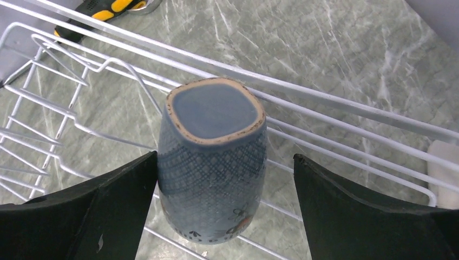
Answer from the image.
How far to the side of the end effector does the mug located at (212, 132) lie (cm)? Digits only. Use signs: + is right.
-0.3

